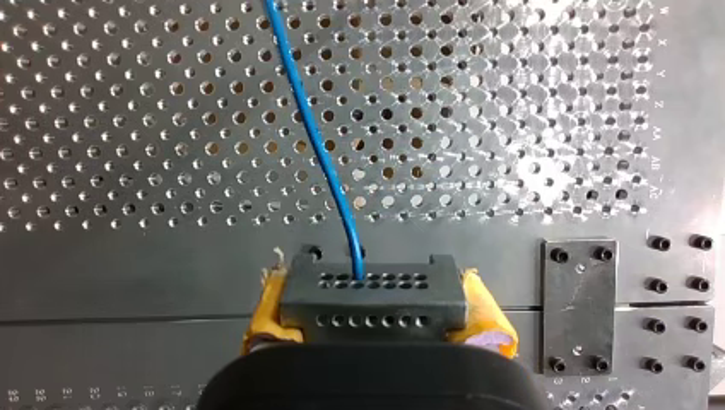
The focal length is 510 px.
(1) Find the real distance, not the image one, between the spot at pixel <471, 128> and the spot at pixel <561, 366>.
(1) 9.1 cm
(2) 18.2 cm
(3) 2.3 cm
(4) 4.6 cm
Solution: (2) 18.2 cm
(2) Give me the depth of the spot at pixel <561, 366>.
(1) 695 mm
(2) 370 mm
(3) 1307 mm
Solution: (2) 370 mm
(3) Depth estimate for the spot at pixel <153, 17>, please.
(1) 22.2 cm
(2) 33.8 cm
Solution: (2) 33.8 cm
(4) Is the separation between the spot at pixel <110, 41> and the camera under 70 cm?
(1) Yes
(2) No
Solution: (1) Yes
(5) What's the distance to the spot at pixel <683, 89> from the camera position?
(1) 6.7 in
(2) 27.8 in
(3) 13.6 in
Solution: (3) 13.6 in
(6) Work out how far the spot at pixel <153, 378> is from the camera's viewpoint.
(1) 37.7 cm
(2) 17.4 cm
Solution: (1) 37.7 cm
